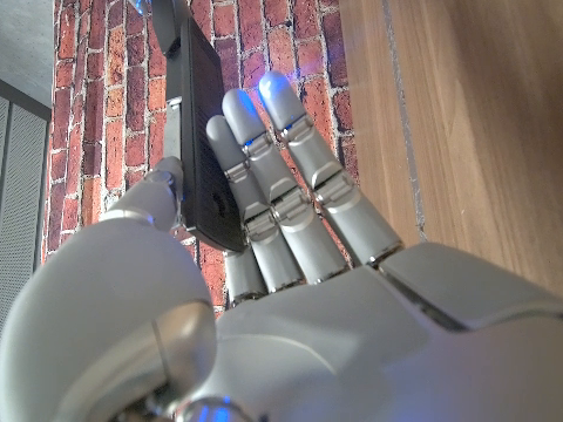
Query: Depth estimate for pixel (320, 20), please. (Unit: inches)
Result: 26.5 in
Query: Depth estimate for pixel (347, 161), please. (Unit: inches)
Result: 23.9 in
Query: Depth estimate for pixel (120, 195), please. (Unit: inches)
Result: 25.3 in
Query: Depth estimate for pixel (467, 167), please. (Unit: inches)
Result: 8.7 in
Query: Depth estimate for pixel (14, 100), please. (Unit: inches)
Result: 46.4 in
Query: Depth estimate for pixel (264, 21), please. (Unit: inches)
Result: 27.1 in
Query: Estimate how far from the lens pixel (389, 171) is. (Unit: inches)
Result: 15.5 in
Query: how far away is pixel (347, 161) from pixel (264, 21)
(Unit: inches)
Result: 16.0 in
